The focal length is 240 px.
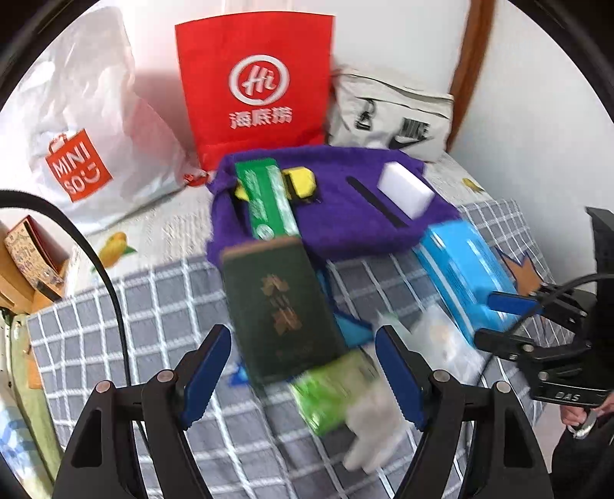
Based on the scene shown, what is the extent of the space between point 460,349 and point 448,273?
9.5cm

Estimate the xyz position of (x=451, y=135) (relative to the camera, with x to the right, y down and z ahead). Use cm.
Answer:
(49.5, -43.9, 57.9)

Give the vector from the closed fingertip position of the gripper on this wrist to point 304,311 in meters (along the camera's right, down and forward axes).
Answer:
(0.002, 0.000, 0.051)

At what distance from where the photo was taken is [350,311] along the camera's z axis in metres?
0.249

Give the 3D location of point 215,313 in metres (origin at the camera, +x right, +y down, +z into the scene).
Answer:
(-0.090, 0.048, 0.230)

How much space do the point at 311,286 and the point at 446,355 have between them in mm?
179

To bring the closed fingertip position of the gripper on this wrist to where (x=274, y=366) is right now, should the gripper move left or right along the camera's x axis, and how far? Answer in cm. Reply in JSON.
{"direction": "left", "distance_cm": 2.0}

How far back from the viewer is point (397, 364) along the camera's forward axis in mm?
84

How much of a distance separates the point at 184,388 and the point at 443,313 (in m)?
0.277

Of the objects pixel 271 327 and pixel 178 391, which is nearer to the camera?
pixel 178 391

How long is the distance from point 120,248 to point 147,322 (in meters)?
0.142

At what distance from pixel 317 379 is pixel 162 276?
19.9 cm

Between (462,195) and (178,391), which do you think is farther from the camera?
(462,195)

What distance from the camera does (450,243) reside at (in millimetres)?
244

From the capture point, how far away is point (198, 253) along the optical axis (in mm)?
277

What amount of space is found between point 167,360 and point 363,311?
216 mm

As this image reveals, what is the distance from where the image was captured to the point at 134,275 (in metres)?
0.227

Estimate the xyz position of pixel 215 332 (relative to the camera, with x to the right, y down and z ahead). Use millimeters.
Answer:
(-40, 30, 101)

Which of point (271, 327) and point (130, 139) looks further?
point (130, 139)

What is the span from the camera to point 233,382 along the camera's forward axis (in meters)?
0.197

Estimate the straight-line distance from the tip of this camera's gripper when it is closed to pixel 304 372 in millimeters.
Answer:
50

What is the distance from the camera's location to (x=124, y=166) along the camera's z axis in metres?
0.219

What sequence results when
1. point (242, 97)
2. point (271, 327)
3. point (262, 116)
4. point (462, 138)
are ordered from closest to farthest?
1. point (271, 327)
2. point (242, 97)
3. point (262, 116)
4. point (462, 138)

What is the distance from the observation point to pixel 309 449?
168 millimetres

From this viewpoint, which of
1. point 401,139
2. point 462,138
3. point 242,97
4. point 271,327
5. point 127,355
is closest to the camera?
point 271,327

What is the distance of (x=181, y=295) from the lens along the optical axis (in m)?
0.232

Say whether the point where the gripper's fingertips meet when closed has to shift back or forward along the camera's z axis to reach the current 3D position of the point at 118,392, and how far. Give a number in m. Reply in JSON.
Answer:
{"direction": "back", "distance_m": 0.072}
